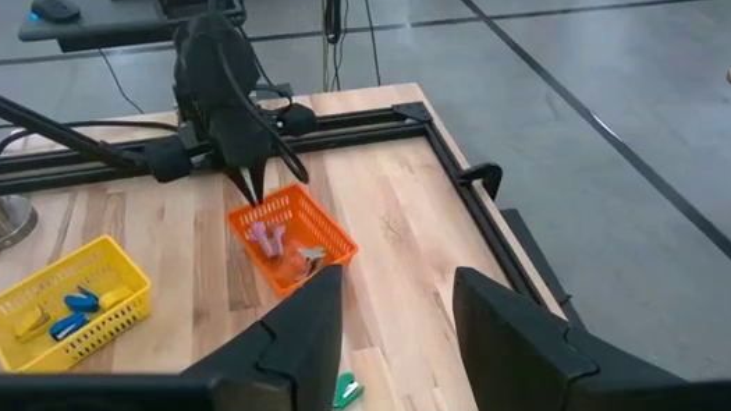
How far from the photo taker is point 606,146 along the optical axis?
7.357 ft

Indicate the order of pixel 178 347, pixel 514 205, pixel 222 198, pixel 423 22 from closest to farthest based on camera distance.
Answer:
1. pixel 178 347
2. pixel 222 198
3. pixel 514 205
4. pixel 423 22

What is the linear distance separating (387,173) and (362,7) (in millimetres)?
3014

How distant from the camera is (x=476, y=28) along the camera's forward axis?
318.1cm

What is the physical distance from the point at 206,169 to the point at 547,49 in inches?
111.68

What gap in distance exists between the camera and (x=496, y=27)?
10.511 ft

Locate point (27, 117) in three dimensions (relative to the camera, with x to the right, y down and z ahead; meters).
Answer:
(-0.469, -0.122, 0.612)

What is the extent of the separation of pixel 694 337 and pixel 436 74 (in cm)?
183.4

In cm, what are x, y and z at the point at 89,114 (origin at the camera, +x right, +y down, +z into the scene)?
(-141.8, -46.5, 228.3)

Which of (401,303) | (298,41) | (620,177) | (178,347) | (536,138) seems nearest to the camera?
(178,347)

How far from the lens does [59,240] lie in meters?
0.624

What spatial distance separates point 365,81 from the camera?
8.615 ft

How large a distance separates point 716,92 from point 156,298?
319.8 centimetres

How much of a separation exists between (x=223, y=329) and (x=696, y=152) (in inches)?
98.25

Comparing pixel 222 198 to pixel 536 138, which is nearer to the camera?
pixel 222 198

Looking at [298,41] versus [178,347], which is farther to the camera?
[298,41]

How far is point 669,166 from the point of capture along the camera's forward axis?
2140 millimetres

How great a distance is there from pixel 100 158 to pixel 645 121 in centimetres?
257.8

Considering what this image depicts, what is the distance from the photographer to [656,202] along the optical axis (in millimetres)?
1964

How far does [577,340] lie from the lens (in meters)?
0.069

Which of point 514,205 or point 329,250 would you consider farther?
point 514,205

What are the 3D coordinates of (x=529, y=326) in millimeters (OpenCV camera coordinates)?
(26, 20, 73)

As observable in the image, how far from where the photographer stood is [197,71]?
15.35 inches
